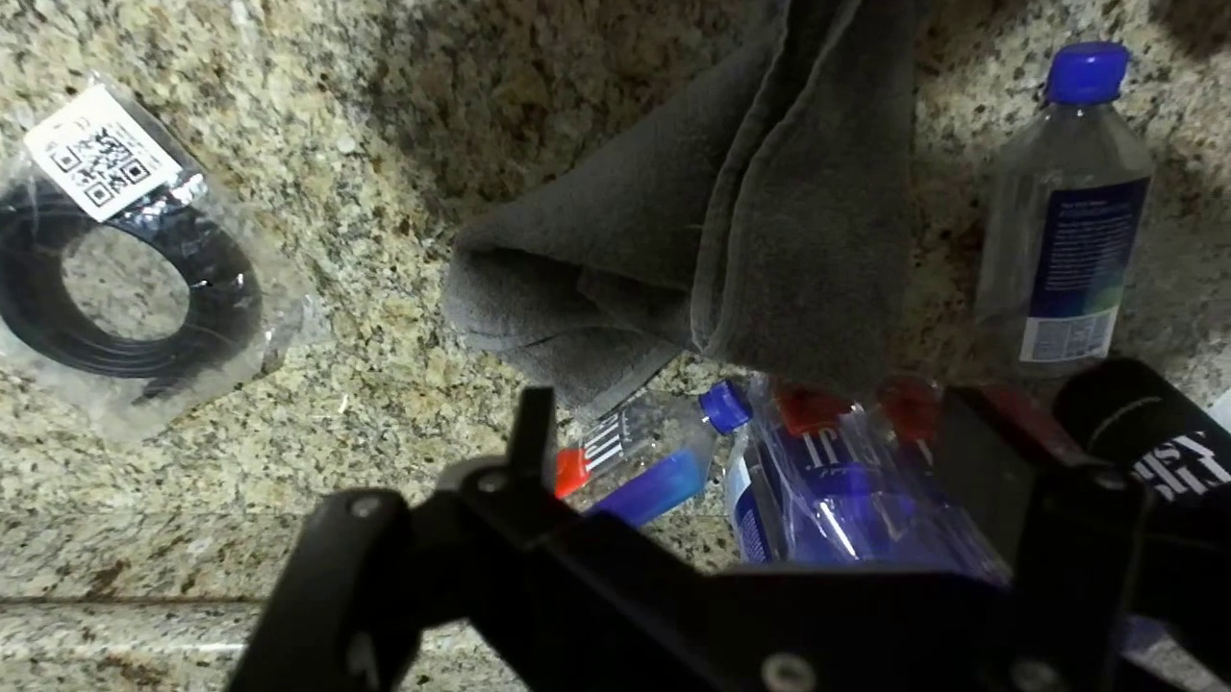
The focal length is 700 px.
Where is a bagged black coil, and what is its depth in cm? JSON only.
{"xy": [124, 280], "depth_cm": 41.3}
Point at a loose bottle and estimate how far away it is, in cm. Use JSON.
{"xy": [654, 452], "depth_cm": 46.8}
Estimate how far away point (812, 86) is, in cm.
29.5
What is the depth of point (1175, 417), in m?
0.427
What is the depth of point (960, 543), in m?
0.356
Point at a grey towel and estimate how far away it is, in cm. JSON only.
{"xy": [809, 241], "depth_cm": 32.9}
